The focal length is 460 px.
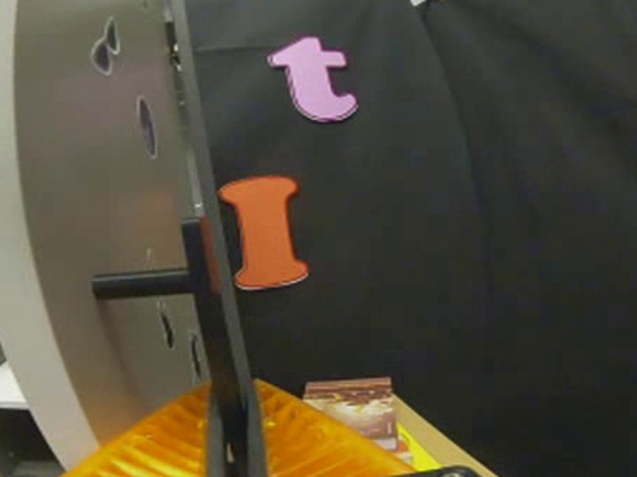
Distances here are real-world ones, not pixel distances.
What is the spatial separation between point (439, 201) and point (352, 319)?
43.8 centimetres

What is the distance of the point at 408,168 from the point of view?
1.21 meters

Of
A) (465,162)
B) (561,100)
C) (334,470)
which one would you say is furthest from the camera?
(465,162)

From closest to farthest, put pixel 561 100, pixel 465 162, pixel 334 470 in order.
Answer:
pixel 334 470
pixel 561 100
pixel 465 162

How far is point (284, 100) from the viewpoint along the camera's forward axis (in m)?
1.14

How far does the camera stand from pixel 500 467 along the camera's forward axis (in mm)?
1245

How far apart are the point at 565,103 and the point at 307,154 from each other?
0.71 m

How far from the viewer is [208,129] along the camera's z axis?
3.565 ft

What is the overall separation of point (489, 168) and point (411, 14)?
1.928ft

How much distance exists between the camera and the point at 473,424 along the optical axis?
4.181 feet

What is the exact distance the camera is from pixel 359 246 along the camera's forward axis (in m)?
1.18

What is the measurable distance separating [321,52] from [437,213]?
1.965ft

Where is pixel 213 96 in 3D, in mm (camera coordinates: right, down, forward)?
(-261, -418, 1092)

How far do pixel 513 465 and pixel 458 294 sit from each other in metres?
0.70

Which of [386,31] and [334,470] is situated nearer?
[334,470]

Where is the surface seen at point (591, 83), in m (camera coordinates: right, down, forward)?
(0.707, -0.410, 0.923)

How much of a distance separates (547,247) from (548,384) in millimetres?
445

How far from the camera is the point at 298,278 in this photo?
44.99 inches

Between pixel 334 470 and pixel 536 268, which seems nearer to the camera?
pixel 334 470

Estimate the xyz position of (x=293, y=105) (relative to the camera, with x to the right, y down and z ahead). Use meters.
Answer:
(-0.058, -0.398, 1.143)

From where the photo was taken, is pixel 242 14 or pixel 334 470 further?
pixel 242 14

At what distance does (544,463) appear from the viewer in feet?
3.67

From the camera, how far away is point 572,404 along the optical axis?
1.07 m
